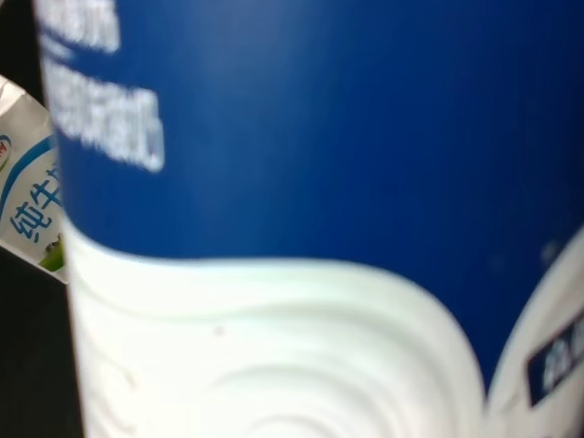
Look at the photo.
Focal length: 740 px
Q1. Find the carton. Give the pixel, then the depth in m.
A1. (4, 186), 0.354 m

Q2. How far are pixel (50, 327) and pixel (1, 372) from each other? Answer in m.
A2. 0.035 m

